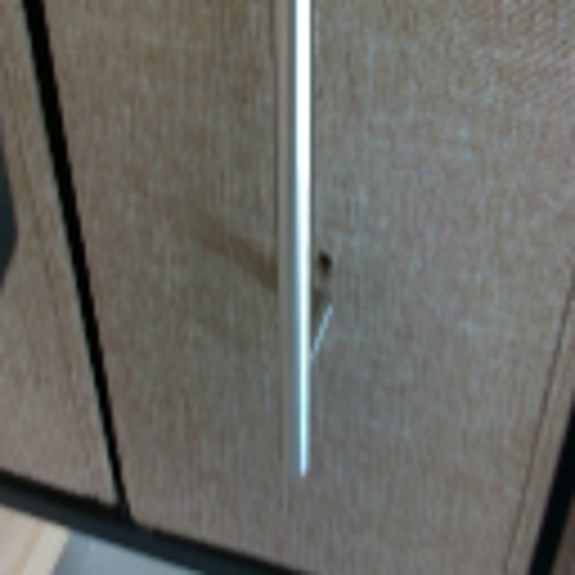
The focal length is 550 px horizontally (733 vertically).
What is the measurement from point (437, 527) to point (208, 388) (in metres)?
0.112

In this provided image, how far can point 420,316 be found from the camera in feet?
0.678

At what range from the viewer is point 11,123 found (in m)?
0.220

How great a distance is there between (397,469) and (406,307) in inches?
2.47

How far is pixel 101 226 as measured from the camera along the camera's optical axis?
0.228m

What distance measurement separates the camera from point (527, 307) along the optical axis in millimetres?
195

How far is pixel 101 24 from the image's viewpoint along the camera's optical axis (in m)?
0.193

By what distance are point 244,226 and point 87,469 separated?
0.153 metres

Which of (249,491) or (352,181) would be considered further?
(249,491)

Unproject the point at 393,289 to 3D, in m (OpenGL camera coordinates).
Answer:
(0.039, -0.001, -0.205)

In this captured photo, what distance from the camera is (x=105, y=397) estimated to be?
27.6 centimetres

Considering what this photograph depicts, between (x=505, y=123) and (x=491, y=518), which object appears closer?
(x=505, y=123)

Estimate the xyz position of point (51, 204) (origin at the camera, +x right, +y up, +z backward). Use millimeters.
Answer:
(-98, 25, -232)

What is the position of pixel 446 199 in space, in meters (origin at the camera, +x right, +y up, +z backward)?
(0.053, 0.022, -0.187)

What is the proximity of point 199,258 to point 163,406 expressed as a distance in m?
0.068

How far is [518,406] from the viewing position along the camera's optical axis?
0.212 metres

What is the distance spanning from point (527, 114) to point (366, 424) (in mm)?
112

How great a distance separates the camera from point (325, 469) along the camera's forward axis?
0.823 feet

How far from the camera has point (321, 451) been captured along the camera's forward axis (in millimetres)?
247

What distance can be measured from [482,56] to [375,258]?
0.062 meters

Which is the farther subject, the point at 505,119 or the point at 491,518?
the point at 491,518
